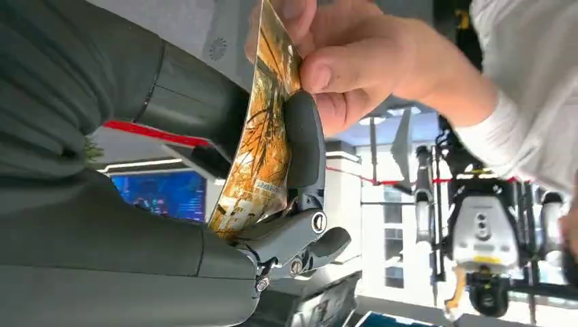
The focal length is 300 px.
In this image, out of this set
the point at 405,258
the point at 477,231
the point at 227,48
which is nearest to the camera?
the point at 227,48

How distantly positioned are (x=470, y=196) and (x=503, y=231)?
216mm

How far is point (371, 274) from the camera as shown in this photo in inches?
232.21

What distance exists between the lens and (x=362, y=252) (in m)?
6.016

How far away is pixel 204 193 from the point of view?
23.187 ft

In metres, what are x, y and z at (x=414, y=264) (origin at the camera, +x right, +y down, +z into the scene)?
(2.378, 1.891, 5.572)

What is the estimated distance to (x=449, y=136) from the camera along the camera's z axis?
169.1 cm

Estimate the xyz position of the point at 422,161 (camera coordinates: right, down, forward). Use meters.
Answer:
(0.803, -0.025, 1.769)

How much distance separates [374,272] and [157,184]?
590.9 cm

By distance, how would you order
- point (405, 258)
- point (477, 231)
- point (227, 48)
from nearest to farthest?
1. point (227, 48)
2. point (477, 231)
3. point (405, 258)

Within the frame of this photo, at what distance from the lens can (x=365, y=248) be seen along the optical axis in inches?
237.86

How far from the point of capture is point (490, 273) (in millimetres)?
1487

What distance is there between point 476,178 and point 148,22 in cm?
218.1

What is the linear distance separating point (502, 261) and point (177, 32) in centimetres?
231.0

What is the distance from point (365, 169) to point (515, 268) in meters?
4.766

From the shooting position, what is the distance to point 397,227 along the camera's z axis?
19.062ft

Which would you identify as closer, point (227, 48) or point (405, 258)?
point (227, 48)

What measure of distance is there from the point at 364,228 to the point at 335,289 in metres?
3.454

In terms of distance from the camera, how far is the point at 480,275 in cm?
153.4

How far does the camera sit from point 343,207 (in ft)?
17.760

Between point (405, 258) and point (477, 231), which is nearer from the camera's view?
point (477, 231)

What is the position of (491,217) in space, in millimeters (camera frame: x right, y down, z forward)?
(1019, 265, 1477)
